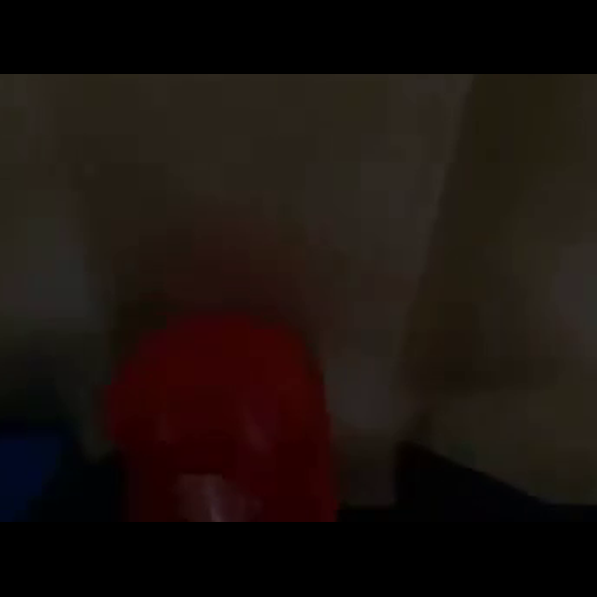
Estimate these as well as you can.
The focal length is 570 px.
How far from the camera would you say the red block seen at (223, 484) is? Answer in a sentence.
It's roughly 0.072m from the lens.

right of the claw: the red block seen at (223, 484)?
no

